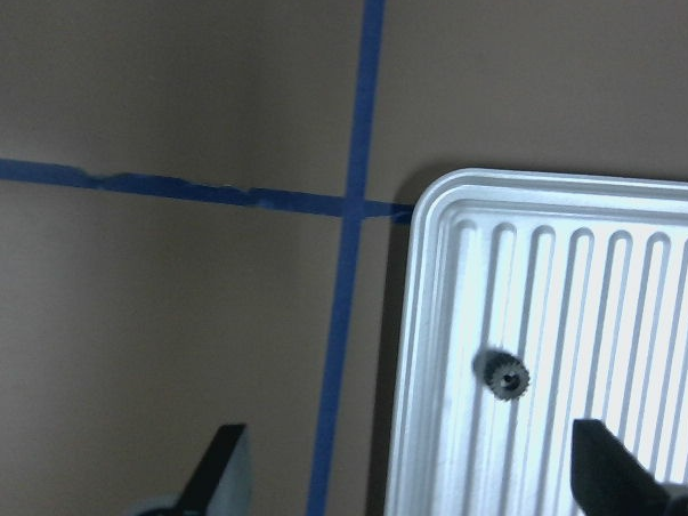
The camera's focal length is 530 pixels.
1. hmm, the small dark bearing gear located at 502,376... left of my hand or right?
From what I can see, right.
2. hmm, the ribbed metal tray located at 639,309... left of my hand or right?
From what I can see, right.
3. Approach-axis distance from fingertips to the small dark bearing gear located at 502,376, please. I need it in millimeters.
Roughly 101 mm ahead of the tips.
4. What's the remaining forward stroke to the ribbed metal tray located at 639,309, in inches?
It's 4.6 in.
